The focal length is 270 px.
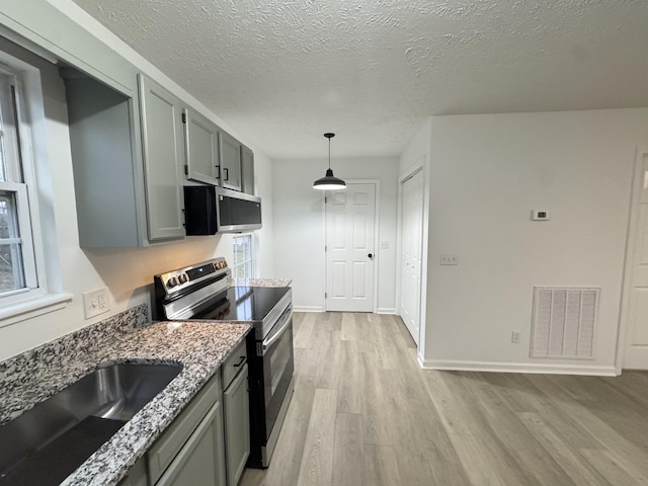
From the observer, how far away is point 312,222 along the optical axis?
4285 millimetres

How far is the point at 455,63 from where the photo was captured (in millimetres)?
1676

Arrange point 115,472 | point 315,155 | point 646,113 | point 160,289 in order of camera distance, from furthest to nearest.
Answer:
point 315,155 → point 646,113 → point 160,289 → point 115,472

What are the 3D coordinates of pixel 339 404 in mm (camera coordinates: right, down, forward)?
(127, 1305, 2221)

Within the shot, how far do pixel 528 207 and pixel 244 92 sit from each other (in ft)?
8.70

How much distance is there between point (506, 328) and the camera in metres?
2.66

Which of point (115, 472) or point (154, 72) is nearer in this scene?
point (115, 472)

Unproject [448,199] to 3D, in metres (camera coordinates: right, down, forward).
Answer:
(1.17, -0.41, 2.59)

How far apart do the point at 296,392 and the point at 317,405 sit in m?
0.24

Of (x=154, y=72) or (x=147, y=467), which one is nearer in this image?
(x=147, y=467)

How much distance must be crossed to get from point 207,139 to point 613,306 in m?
3.78

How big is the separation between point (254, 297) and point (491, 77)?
2275 millimetres

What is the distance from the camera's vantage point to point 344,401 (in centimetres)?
226

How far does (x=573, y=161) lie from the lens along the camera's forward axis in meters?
2.48

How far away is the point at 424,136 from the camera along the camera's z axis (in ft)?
9.07

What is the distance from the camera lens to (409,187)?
140 inches

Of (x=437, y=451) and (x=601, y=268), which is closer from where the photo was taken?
(x=437, y=451)

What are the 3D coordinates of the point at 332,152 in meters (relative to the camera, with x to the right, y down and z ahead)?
(0.12, -1.27, 3.84)

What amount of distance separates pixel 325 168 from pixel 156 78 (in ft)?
8.86

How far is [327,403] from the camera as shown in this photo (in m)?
2.23

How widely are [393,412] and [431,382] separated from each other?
61 centimetres

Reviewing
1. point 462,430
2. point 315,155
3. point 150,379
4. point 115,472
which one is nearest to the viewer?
point 115,472

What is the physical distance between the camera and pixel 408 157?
11.4 ft
